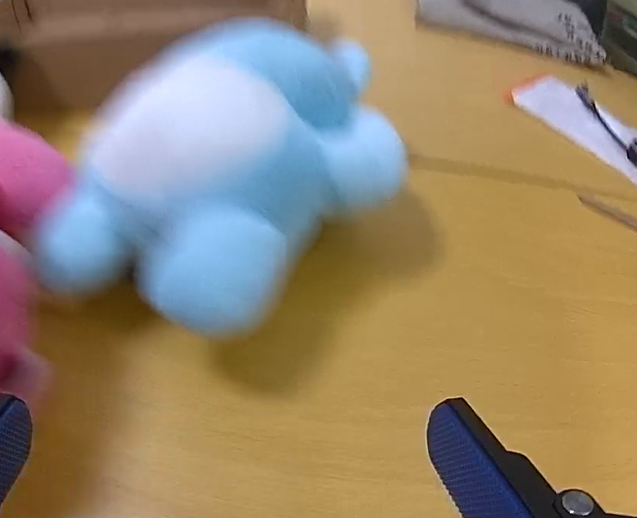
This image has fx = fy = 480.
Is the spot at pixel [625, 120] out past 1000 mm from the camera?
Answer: No
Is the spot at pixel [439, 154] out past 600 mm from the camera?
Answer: No
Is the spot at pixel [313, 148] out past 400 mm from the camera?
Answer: No
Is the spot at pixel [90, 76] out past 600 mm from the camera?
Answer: No
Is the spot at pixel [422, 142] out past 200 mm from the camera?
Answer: Yes
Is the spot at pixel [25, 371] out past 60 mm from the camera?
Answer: Yes
